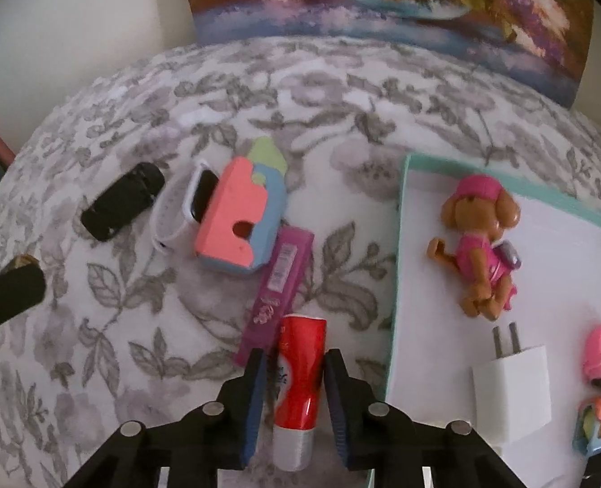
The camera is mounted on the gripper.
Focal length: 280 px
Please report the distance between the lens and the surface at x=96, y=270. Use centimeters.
17.2

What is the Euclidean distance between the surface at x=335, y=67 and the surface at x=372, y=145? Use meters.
0.135

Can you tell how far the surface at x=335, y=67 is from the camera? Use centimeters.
25.2

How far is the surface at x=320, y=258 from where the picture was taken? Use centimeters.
15.4

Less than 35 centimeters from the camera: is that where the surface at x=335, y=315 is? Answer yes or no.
Yes

